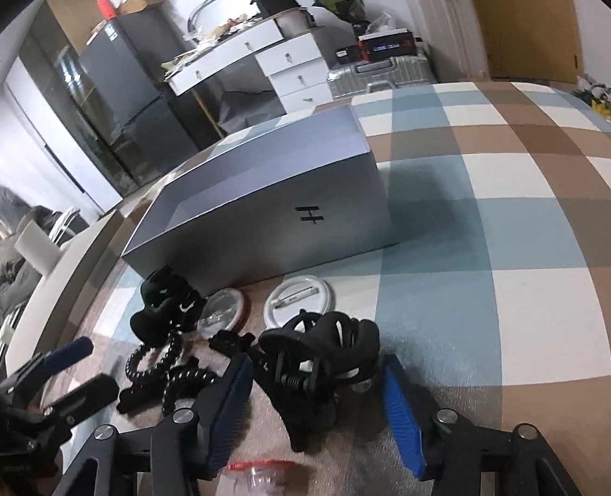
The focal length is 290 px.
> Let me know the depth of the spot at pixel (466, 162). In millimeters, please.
I'd estimate 199 mm.
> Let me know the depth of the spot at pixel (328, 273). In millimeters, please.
I'd estimate 175 mm.
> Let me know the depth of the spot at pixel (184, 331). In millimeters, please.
I'd estimate 182 mm.
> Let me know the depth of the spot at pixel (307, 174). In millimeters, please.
I'd estimate 139 mm.
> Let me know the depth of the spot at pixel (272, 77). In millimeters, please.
I'd estimate 1414 mm.
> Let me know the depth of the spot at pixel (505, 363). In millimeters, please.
I'd estimate 95 mm.
